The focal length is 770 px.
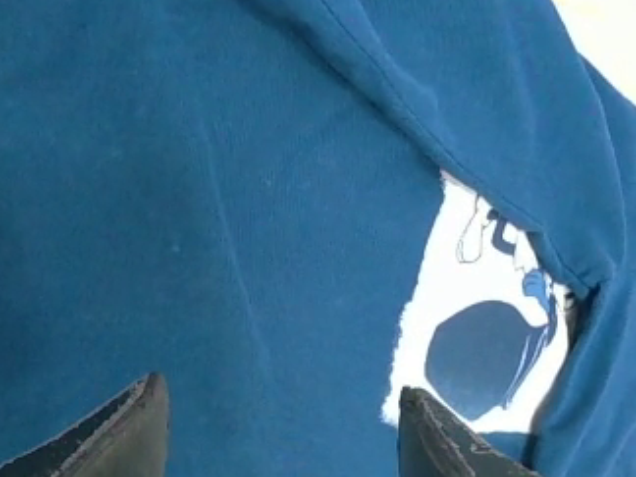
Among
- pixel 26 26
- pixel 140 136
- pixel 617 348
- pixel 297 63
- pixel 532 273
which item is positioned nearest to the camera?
pixel 26 26

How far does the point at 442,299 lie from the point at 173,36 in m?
0.166

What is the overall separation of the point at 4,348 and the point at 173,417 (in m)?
0.062

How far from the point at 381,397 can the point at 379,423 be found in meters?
0.011

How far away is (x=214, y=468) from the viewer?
0.865ft

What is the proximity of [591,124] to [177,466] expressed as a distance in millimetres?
247

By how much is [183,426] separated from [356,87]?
137mm

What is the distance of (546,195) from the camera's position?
0.365 metres

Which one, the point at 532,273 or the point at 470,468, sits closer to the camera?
the point at 470,468

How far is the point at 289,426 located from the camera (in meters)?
0.286

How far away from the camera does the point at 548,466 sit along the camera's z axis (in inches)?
15.67

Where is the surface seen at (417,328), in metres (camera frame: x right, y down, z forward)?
(0.043, 0.039, 0.330)

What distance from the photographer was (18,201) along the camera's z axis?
0.212 metres

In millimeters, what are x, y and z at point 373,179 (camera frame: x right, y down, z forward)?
(22, -22, 302)

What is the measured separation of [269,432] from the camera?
279 millimetres

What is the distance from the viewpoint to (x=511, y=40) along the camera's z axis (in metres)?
0.325

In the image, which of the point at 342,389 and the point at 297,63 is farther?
the point at 342,389

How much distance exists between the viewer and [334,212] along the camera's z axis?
291 mm

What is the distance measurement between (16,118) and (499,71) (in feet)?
0.645

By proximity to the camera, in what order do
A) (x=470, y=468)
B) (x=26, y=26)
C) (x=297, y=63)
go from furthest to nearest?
(x=297, y=63), (x=26, y=26), (x=470, y=468)

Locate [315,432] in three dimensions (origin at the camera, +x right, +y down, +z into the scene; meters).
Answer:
(-0.001, 0.076, 0.296)

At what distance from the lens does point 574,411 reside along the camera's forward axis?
0.409 meters

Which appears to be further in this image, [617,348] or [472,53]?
[617,348]
